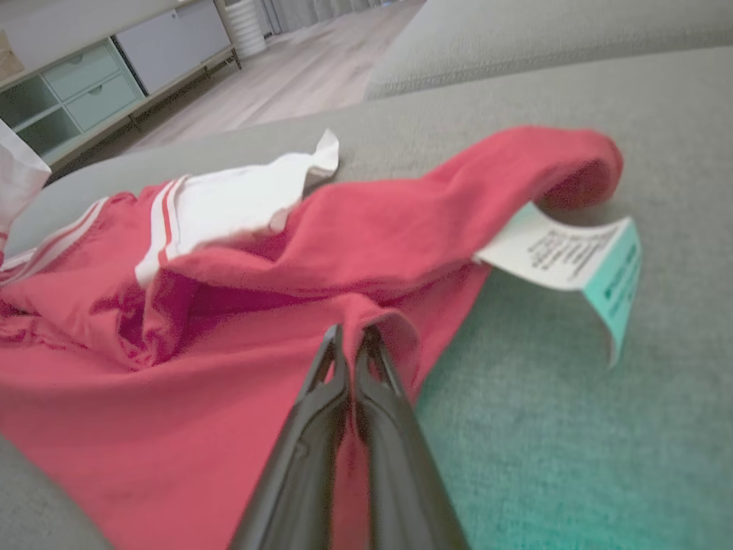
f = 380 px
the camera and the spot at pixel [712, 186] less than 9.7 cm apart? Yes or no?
No

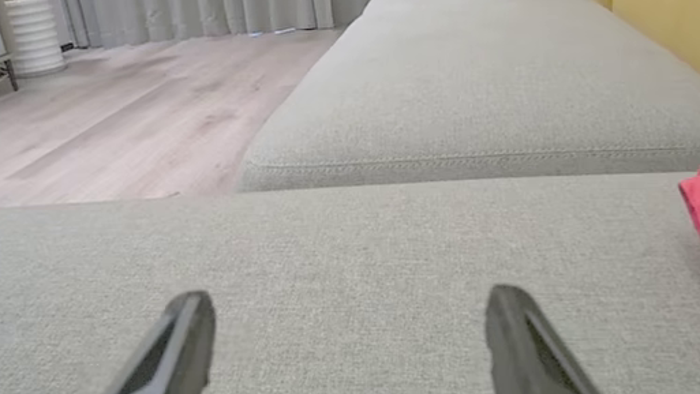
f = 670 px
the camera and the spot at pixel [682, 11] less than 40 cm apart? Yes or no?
No

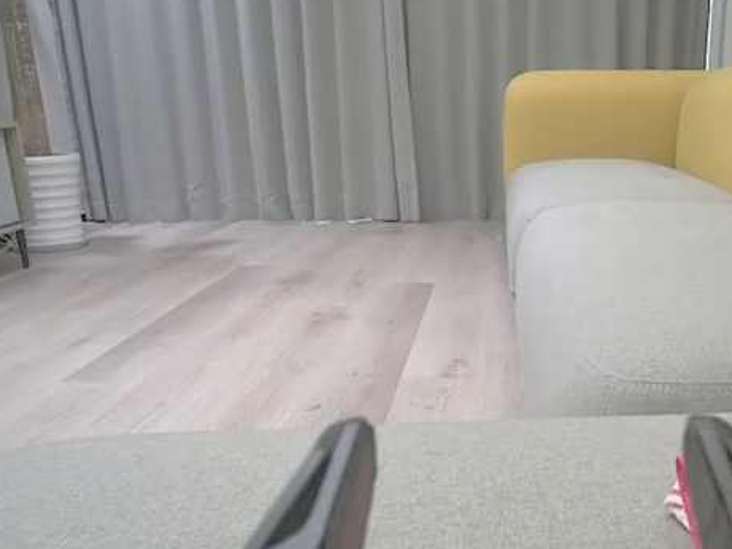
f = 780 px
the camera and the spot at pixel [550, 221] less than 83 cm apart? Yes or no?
No

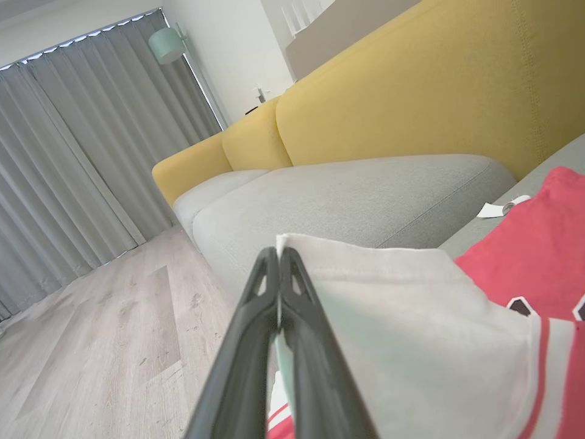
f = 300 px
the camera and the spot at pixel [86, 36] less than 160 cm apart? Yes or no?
No

